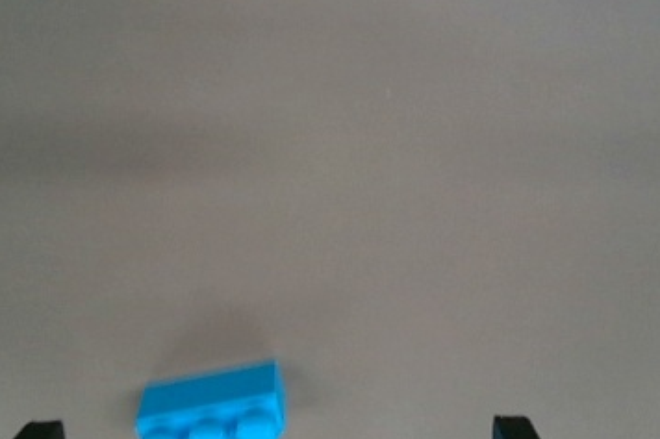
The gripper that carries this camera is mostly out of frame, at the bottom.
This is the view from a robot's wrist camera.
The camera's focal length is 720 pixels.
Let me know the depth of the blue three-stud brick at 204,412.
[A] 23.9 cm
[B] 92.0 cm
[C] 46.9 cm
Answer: C
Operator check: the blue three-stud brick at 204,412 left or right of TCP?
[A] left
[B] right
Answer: A
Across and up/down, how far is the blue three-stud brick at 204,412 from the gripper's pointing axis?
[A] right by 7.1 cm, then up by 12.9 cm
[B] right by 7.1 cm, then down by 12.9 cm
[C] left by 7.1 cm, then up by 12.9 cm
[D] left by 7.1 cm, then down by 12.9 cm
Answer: D
